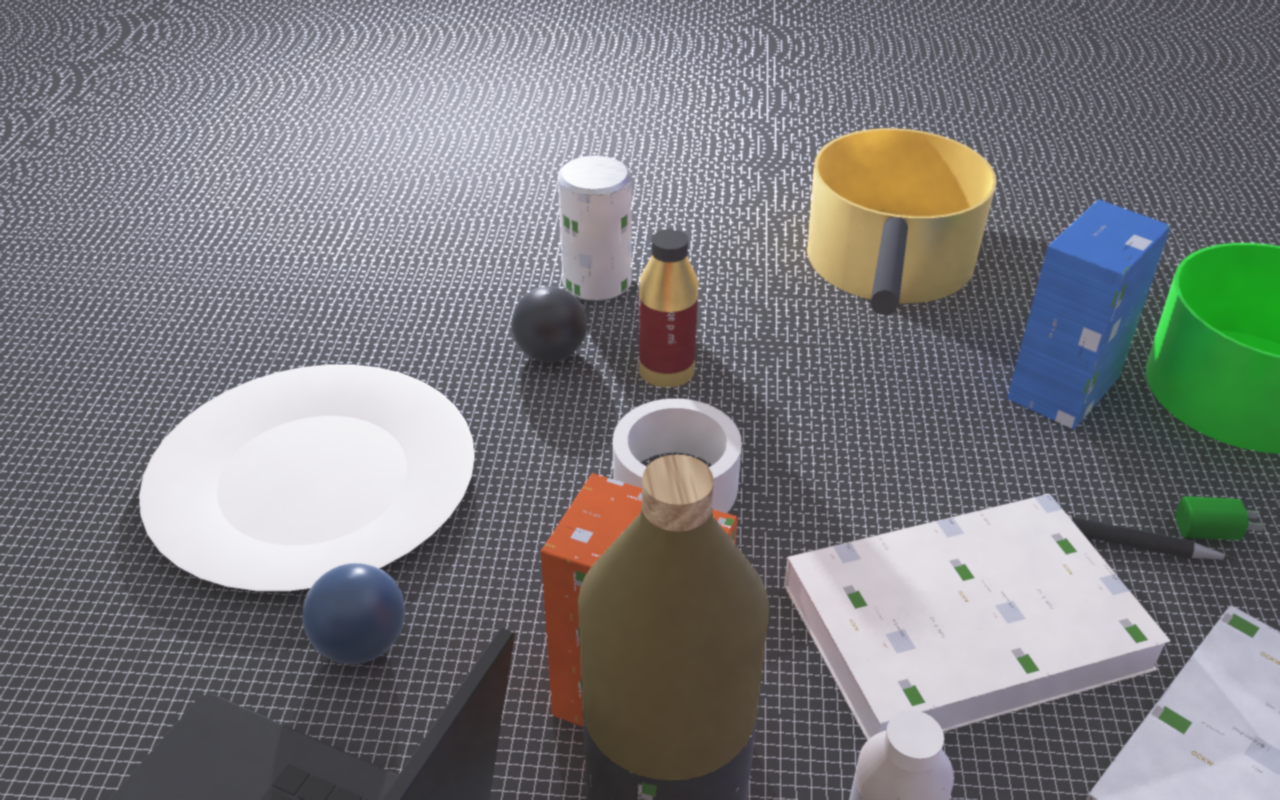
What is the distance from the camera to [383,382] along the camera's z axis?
39.97 inches

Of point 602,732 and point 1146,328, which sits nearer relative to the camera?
point 602,732

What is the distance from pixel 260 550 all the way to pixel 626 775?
41.2cm

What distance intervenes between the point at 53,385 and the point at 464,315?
0.358m

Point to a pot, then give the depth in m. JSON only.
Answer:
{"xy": [904, 189], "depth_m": 1.233}

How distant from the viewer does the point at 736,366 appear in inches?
41.60

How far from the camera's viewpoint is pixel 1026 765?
752 millimetres

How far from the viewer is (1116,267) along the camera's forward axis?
0.901 meters

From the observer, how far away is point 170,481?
0.924 m

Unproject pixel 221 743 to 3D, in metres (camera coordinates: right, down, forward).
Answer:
(-0.261, 0.214, 0.746)

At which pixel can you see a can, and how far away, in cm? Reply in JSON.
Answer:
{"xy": [596, 227], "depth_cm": 107.3}

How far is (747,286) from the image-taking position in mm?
1151

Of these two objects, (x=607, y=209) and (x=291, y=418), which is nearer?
(x=291, y=418)

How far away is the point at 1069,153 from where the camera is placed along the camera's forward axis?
4.448 feet

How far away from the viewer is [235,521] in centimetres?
90.3

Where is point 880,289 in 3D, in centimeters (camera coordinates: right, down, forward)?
(18.8, -8.6, 93.3)

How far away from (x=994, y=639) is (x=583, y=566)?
0.978 ft

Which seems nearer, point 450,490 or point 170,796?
point 170,796

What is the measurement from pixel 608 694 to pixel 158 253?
2.766 feet
